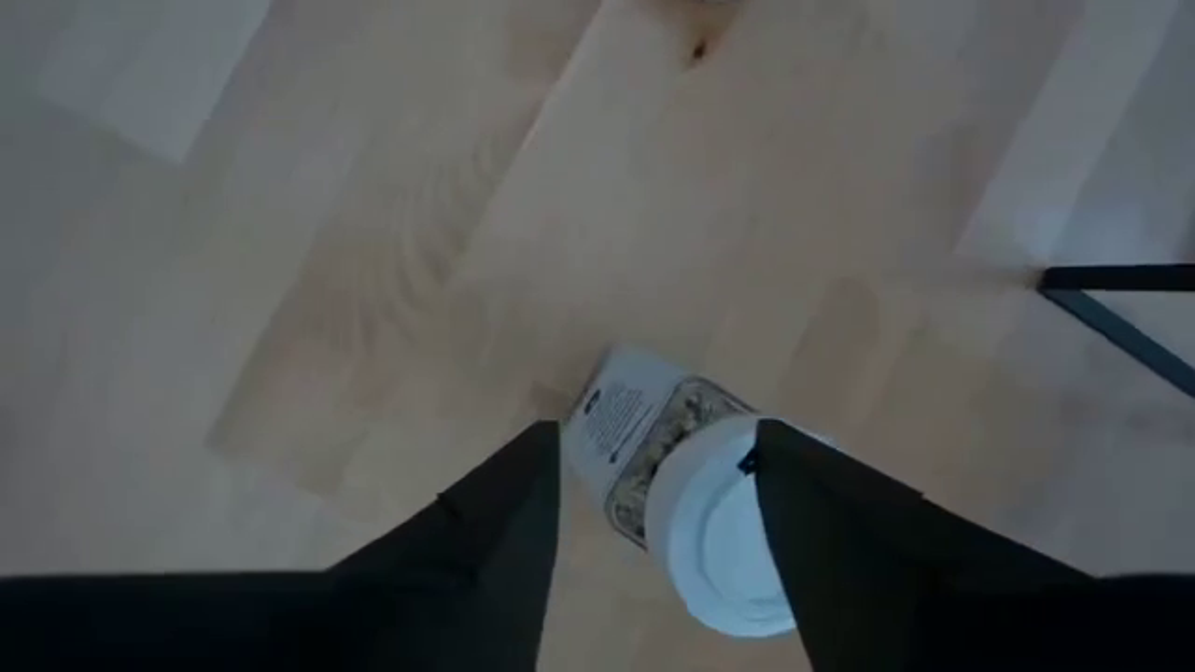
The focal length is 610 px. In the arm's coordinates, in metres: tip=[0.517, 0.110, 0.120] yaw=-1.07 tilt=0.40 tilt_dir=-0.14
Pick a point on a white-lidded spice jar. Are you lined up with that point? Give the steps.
White-lidded spice jar: pixel (695, 503)
Spot straight below the gripper: (556, 375)
Gap right in the picture: about 0.007 m
Gap up in the picture: about -0.013 m
Picture right, in the arm's axes = (cos(yaw), sin(yaw)) = (cos(-1.07), sin(-1.07)) = (0.480, -0.877)
Picture up, in the arm's axes = (-sin(yaw), cos(yaw)) = (0.877, 0.480)
Move = gap right * picture right + gap up * picture up = 0.007 * (0.480, -0.877) + (-0.013) * (0.877, 0.480) = (-0.008, -0.012) m
Target = tip + move = (0.517, 0.110) + (-0.008, -0.012) = (0.509, 0.098) m
Length of the move = sqrt((-0.008)^2 + (-0.012)^2) = 0.014 m
Lined up (within 0.02 m)? 0.014 < 0.02, so yes
